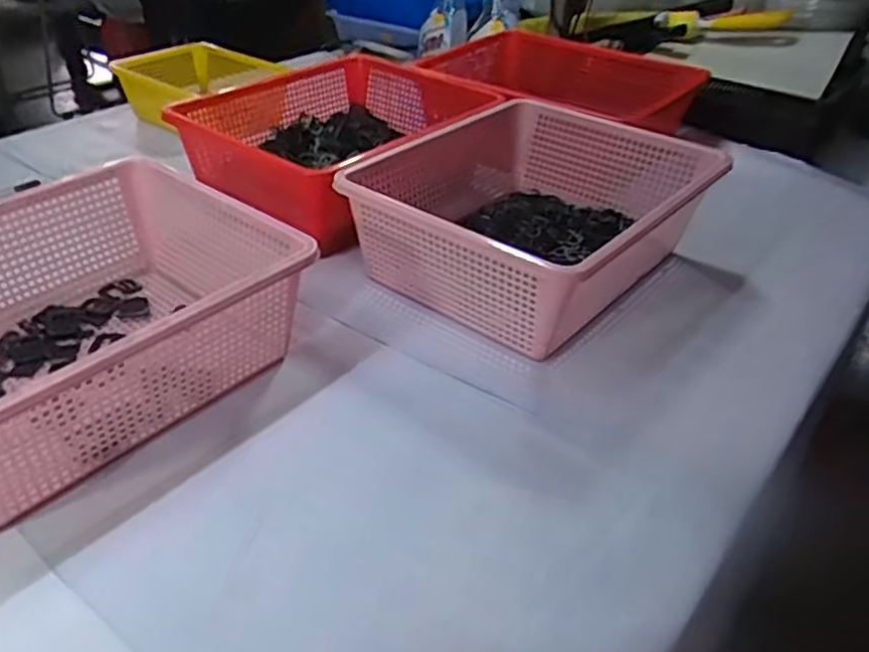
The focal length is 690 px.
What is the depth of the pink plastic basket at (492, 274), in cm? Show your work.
Edge pixels: (336, 174), (726, 174)
Physical span ≈ 45.9 cm
Apparent span = 726 − 336 = 390 px
Distance = focal length × physical span ÷ apparent span = 690 × 45.9 ÷ 390 = 81.2 cm
